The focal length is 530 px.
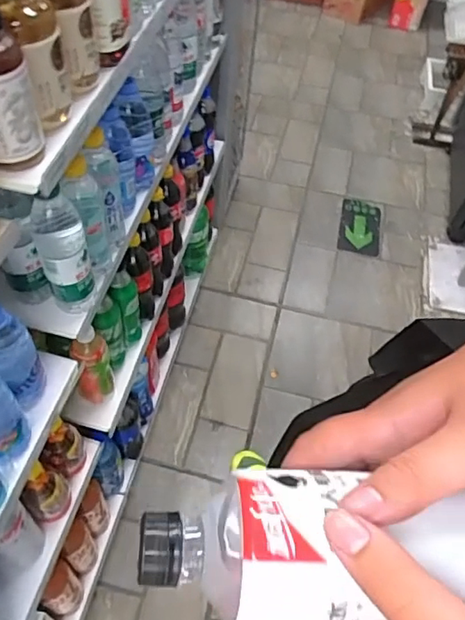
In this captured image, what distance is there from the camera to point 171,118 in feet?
3.247

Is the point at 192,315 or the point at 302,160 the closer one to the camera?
the point at 192,315

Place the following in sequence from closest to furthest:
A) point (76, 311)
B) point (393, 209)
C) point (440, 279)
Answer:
point (76, 311), point (440, 279), point (393, 209)

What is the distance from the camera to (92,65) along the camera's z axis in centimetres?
60.2

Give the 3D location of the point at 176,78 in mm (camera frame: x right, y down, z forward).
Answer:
(-105, -436, 983)

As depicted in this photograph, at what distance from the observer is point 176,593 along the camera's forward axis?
1295 mm

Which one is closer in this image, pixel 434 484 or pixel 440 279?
pixel 434 484

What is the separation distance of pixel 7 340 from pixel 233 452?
2.985 feet

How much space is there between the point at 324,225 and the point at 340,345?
0.539 meters

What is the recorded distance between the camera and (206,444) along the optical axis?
1459mm

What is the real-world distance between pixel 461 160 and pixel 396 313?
81.9 centimetres

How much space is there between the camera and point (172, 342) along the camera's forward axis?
1598 millimetres

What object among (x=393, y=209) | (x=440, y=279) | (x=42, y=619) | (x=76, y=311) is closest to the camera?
(x=76, y=311)

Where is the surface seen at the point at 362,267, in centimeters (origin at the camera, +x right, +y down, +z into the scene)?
(45.4, -14.9, 189.1)

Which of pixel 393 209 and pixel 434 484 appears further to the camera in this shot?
pixel 393 209

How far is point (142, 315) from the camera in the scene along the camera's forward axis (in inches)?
42.90

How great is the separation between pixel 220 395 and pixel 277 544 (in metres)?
1.342

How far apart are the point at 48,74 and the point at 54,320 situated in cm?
35.6

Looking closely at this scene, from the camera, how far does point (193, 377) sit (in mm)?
1570

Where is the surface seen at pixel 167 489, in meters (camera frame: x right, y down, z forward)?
(-0.168, 0.462, 1.389)

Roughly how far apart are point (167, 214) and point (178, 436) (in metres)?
0.655

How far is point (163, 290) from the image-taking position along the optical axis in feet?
3.941

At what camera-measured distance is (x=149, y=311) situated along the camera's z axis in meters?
1.110
